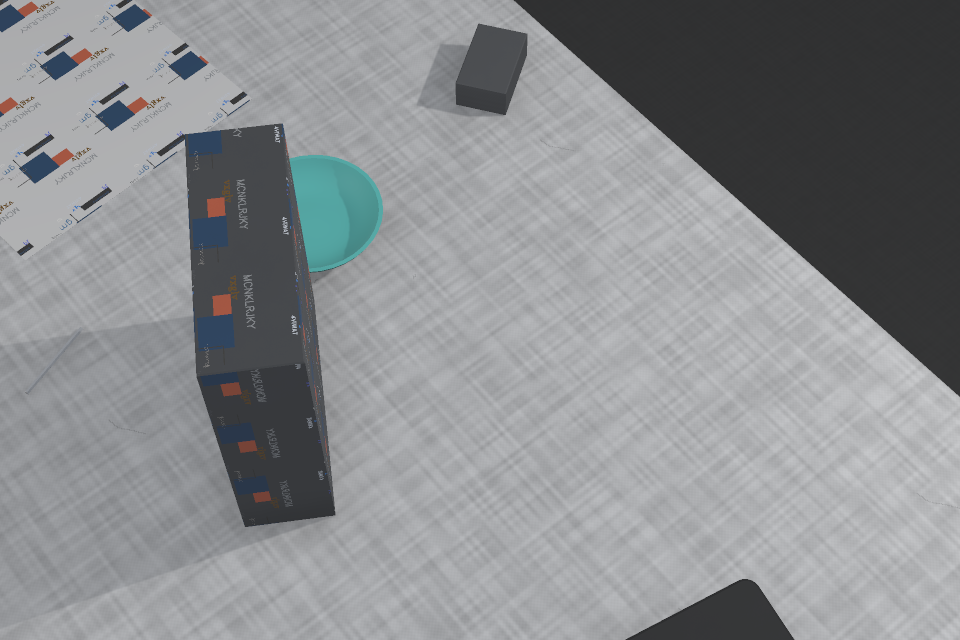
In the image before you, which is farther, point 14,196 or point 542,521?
point 14,196

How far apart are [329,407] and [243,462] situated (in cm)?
12.8

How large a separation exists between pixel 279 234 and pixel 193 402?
0.21m

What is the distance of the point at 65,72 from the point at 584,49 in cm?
134.1

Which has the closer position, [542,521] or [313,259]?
[542,521]

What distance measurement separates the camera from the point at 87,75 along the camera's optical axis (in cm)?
117.3

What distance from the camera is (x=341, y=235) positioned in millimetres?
1087

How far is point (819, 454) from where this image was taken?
3.268 feet

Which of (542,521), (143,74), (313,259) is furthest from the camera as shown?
(143,74)

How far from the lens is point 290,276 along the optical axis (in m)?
0.84

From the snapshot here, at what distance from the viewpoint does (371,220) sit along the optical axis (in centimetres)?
108.3

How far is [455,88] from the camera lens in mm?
1164

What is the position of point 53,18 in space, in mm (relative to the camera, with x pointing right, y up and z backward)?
(-336, 238, -1205)

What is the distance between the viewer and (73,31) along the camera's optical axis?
119.7 centimetres

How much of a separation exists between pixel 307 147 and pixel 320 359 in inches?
7.25

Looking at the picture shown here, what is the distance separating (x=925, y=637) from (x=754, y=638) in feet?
0.35

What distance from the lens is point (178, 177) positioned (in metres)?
1.12

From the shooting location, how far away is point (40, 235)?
1.09 meters

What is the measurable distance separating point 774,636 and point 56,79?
0.68 metres

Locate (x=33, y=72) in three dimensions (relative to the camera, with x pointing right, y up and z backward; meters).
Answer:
(-0.343, 0.190, -1.175)

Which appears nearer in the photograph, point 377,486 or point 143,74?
point 377,486

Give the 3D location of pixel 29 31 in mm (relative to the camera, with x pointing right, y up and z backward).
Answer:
(-353, 226, -1197)

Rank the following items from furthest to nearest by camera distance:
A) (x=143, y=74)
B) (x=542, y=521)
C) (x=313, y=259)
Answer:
1. (x=143, y=74)
2. (x=313, y=259)
3. (x=542, y=521)
